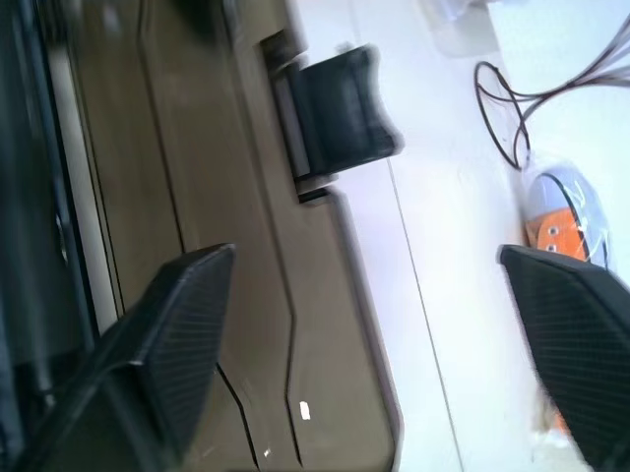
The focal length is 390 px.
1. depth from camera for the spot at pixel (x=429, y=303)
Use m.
Roughly 0.298 m
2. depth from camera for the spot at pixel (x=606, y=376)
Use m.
Roughly 0.065 m
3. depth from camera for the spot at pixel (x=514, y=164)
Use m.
Roughly 0.520 m
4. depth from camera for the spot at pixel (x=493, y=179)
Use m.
Roughly 0.471 m
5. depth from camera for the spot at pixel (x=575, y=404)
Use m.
Roughly 0.072 m
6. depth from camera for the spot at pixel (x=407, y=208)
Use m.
Roughly 0.313 m
